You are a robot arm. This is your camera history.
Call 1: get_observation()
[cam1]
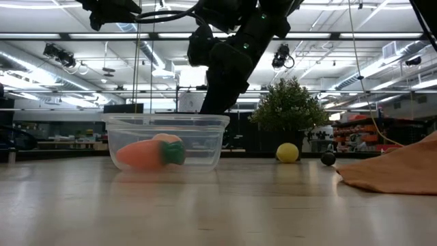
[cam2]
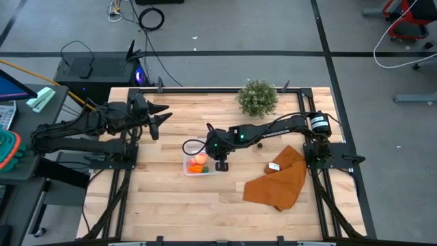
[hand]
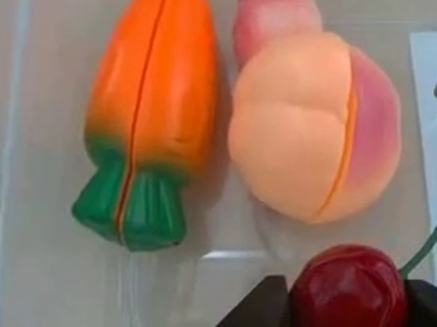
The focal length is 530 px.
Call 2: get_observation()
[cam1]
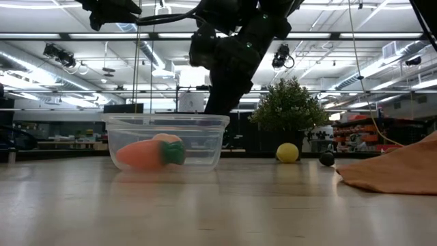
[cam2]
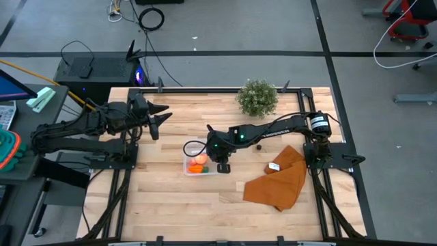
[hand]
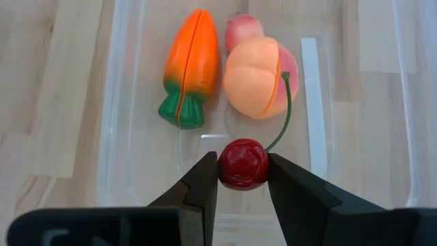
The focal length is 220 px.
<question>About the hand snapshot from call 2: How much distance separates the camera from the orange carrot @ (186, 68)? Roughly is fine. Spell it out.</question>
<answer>Fifteen centimetres</answer>
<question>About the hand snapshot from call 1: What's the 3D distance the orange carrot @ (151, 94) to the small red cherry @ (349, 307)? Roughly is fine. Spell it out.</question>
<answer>Nine centimetres</answer>
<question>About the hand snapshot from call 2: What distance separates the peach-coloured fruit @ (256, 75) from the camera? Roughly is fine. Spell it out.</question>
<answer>Thirteen centimetres</answer>
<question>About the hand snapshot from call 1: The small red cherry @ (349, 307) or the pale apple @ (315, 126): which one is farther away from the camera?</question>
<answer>The pale apple</answer>
